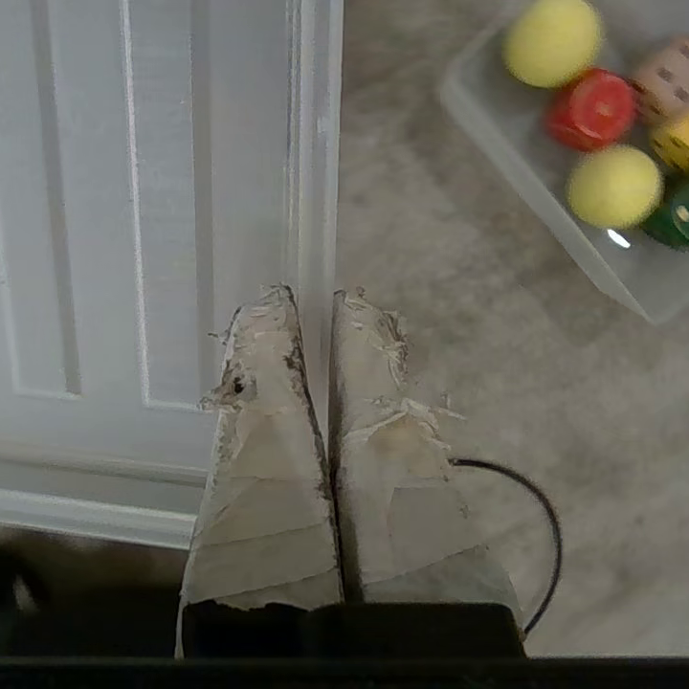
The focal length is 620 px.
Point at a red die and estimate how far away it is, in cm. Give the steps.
Position in the image: (589, 116)
Edge pixels: (567, 87), (618, 138)
Size in the image = sqrt((618 - 567)^2 + (138 - 87)^2) = 72 px
Actual size: about 5.6 cm
Depth = focal length * actual size / size in the image = 620 * 5.6 / 72 = 48.2 cm
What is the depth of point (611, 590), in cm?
62.6
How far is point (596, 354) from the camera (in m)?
0.568
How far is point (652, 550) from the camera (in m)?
0.613
